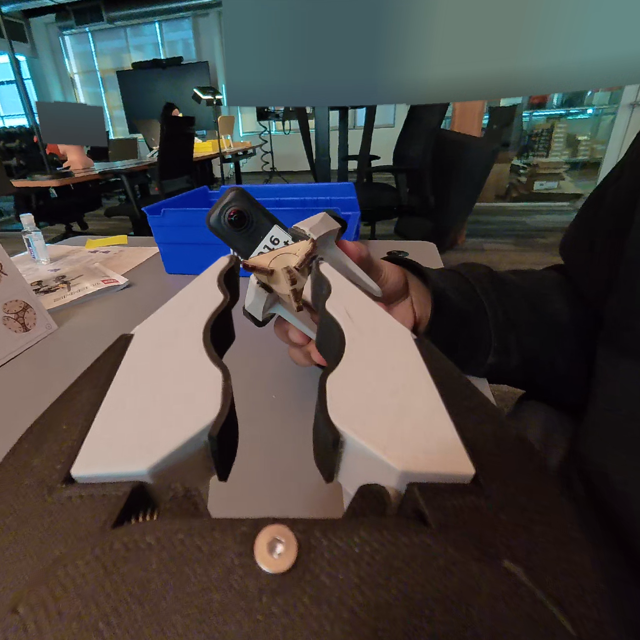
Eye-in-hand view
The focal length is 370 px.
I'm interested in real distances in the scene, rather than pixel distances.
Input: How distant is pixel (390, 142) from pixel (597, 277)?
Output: ~517.1cm
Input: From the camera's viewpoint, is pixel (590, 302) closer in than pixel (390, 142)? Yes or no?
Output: yes
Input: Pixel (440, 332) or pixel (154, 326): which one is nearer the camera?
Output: pixel (154, 326)
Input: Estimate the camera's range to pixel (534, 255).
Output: ~273.1cm
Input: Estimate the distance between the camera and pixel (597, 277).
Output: ~30.4cm
